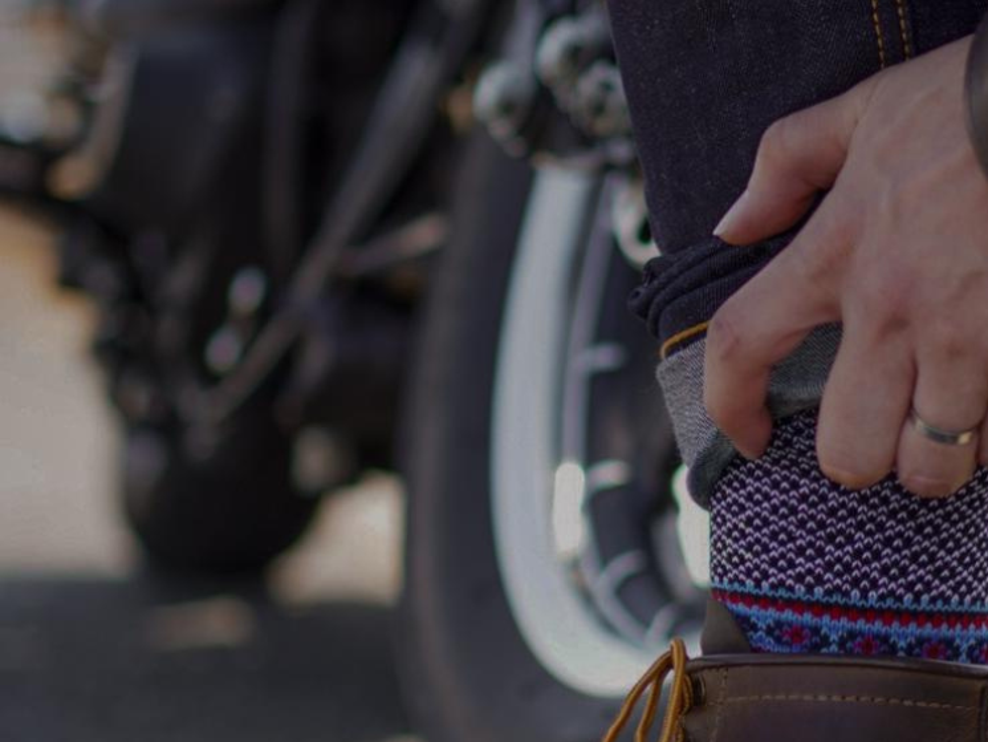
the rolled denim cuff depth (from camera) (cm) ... 90.3
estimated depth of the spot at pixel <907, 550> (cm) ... 91.6
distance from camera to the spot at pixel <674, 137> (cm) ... 93.1
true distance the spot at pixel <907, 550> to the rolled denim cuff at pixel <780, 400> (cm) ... 6.1
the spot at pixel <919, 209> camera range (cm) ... 84.4
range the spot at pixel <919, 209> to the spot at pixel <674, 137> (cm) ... 11.8
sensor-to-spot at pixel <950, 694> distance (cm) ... 90.1
